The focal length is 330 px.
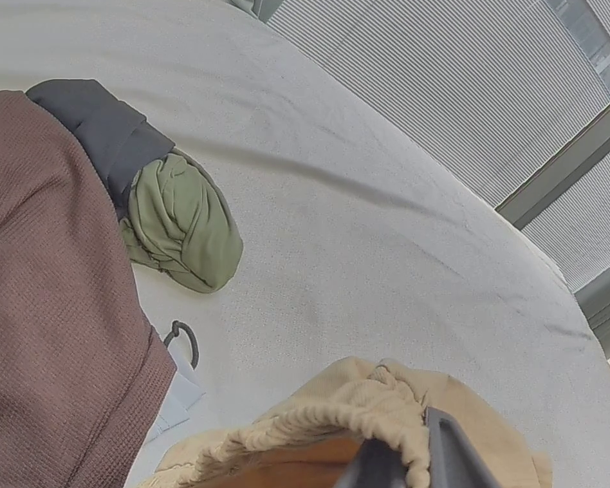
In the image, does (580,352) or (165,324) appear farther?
(580,352)

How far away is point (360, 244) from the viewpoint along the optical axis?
0.474 meters

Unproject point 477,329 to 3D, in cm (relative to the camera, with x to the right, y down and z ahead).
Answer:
(28.1, 14.7, 49.6)

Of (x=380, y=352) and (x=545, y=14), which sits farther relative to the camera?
(x=545, y=14)

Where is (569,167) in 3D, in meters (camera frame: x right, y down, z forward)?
(1.093, -0.334, 1.088)

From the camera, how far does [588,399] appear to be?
0.557m

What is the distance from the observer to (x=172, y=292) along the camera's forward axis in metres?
0.282

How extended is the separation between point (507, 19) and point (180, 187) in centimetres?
125.1

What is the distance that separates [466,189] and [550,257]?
688mm

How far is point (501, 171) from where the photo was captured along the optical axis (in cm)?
126.6

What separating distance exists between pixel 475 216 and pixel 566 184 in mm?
598

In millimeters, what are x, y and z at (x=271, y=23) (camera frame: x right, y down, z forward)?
(-154, -752, 1057)

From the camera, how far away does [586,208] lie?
1166 millimetres

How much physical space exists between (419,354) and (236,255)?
24.7 cm

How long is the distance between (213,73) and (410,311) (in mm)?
505

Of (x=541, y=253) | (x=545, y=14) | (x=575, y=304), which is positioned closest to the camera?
(x=545, y=14)

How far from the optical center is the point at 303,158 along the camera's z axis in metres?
0.537

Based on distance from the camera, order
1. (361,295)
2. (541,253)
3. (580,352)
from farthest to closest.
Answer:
(541,253) > (580,352) > (361,295)

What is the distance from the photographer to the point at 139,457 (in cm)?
18.5

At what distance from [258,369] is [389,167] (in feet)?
2.002

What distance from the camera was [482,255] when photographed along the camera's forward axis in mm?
752

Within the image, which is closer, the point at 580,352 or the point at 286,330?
the point at 286,330

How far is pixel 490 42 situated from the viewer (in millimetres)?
962
